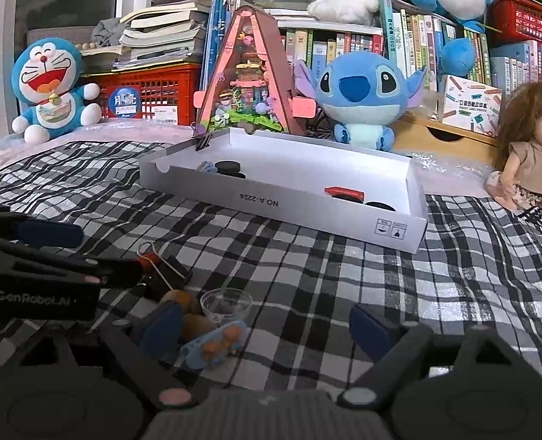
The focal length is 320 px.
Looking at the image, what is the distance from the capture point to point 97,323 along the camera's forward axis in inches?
6.56

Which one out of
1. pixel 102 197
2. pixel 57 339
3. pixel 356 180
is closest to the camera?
pixel 57 339

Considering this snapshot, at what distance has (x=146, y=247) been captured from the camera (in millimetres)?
241

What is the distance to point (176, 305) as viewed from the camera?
11.3cm

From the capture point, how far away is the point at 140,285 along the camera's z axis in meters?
0.20

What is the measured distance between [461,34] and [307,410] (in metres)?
0.69

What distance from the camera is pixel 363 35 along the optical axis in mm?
510

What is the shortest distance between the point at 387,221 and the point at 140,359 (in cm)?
23.2

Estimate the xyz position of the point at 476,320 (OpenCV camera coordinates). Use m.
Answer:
(0.145, 0.069, 0.181)

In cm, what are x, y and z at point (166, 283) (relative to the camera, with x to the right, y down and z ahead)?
(-6.8, 4.1, 19.5)

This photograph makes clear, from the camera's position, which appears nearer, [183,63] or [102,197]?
[102,197]

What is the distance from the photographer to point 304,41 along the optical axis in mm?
547

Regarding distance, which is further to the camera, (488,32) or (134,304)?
(488,32)

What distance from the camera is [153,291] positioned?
192 mm

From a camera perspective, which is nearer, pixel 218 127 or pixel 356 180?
pixel 356 180

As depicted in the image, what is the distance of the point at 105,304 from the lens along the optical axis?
7.18 inches

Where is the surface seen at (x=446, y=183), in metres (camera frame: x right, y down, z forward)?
(0.278, -0.060, 0.445)

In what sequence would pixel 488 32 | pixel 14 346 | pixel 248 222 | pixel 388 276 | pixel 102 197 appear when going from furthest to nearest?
1. pixel 488 32
2. pixel 102 197
3. pixel 248 222
4. pixel 388 276
5. pixel 14 346

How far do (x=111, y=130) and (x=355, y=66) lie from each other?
0.48m

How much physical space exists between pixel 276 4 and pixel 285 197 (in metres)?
0.77

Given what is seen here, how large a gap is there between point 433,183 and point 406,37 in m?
0.32

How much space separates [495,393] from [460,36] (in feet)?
2.20

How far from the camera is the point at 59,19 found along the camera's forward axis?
565 mm
